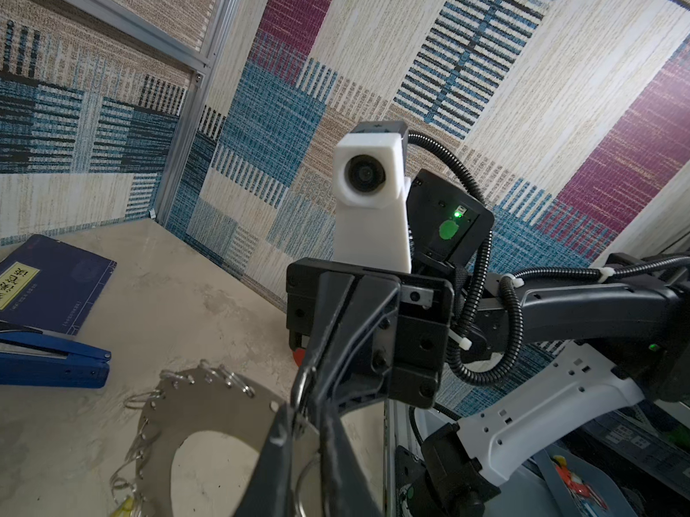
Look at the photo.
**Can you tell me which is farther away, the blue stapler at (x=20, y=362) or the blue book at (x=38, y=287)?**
It would be the blue book.

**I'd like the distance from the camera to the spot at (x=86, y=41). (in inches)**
It's about 15.7 inches away.

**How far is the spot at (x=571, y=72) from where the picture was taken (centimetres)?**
55.9 centimetres from the camera.

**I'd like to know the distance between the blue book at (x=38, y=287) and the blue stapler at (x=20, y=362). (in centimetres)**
14.2 centimetres or so.

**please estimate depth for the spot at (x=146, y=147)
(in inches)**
About 24.0 inches.

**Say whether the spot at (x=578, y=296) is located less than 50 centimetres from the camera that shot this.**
Yes

